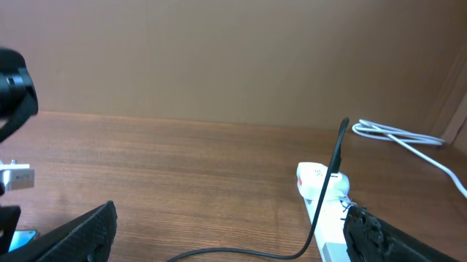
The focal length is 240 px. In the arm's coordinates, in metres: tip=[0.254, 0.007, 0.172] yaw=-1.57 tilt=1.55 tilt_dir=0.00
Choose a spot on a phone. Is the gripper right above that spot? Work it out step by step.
Phone: pixel (23, 236)
Where the gripper would land: below the image
Error right in the image ≈ -0.238 m
Error up in the image ≈ 0.127 m
Image right, in the arm's axes = (cos(yaw), sin(yaw)) = (cos(-1.57), sin(-1.57)) = (0.001, -1.000)
Image up, in the arm's axes = (-sin(yaw), cos(yaw)) = (1.000, 0.001)
Move = error right × image right + error up × image up = -0.238 × (0.001, -1.000) + 0.127 × (1.000, 0.001) = (0.127, 0.238) m
Target = tip + move = (0.254, 0.007) + (0.127, 0.238) = (0.381, 0.245) m
Distance to move = √(0.127² + 0.238²) = 0.270 m
Lined up (within 0.02 m)? 0.270 ≥ 0.02, so no
